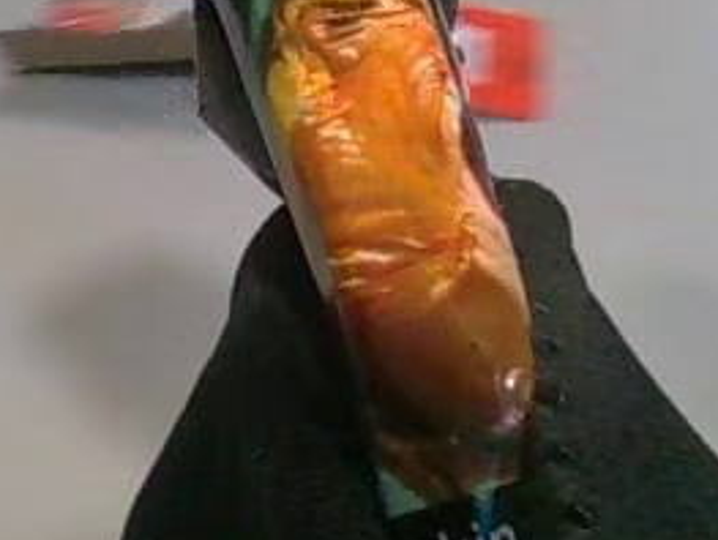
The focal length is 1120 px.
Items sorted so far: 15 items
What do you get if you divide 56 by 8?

Dividing 56 by 8 gives 7.

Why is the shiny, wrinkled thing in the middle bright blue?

It's orange-brown, not bright blue.

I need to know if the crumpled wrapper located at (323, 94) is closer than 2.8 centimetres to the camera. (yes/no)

no

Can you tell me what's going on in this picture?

A shiny, wrinkled orange-brown item that looks like a packet is seen up close against a dark gripper, with a pale surface and blurry red objects behind it.

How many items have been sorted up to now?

15 items

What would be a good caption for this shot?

A glossy orange packet up close at a dark gripper.

